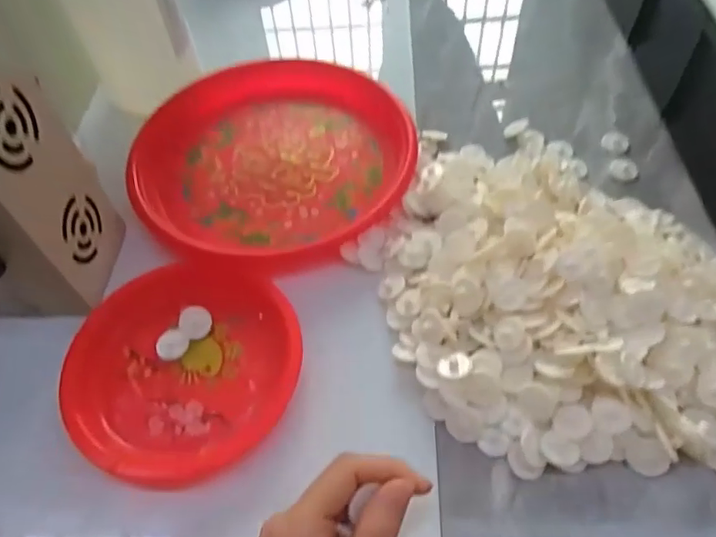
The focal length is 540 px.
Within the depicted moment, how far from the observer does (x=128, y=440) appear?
33.0cm

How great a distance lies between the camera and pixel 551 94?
51.6 centimetres

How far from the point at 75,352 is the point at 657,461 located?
36.5 centimetres

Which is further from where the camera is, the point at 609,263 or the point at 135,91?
the point at 135,91

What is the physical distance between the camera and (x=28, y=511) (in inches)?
15.54

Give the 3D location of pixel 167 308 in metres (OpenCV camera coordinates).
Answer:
(-0.135, 0.029, 0.380)

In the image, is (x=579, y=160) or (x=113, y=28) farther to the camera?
(x=113, y=28)

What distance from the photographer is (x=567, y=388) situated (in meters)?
0.321

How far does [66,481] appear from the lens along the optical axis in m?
0.423

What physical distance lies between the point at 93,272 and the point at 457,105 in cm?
35.2

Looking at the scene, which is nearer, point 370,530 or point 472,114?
point 370,530

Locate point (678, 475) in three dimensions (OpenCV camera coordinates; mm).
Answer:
(184, 119, 307)

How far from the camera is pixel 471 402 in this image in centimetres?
32.8

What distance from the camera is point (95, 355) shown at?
1.173ft

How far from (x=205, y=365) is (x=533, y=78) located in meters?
0.413

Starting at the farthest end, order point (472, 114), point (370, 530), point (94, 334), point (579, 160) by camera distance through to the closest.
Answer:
point (472, 114)
point (579, 160)
point (94, 334)
point (370, 530)

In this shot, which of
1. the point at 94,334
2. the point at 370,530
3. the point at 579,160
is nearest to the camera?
the point at 370,530

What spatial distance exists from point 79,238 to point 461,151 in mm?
310

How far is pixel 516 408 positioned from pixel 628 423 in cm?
6.3

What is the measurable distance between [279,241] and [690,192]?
33.2 cm

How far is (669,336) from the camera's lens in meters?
0.327

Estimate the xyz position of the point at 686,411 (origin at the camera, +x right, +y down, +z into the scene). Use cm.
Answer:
(19.7, 8.6, 32.1)

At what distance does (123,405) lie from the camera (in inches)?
13.74
